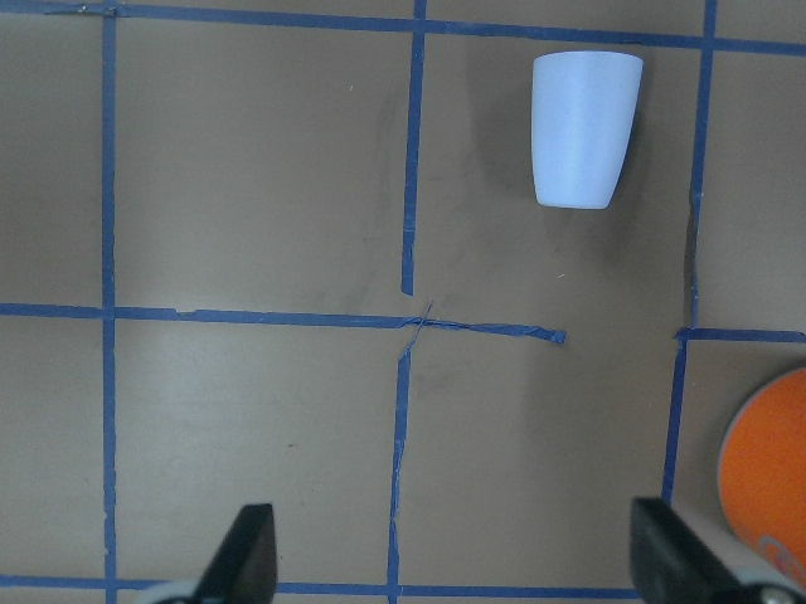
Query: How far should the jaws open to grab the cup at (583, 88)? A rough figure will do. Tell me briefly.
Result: Best guess: 7 centimetres.
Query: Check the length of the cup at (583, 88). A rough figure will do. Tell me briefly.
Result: It's 11 centimetres long.
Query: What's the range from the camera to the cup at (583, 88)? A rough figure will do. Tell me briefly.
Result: Its depth is about 40 centimetres.
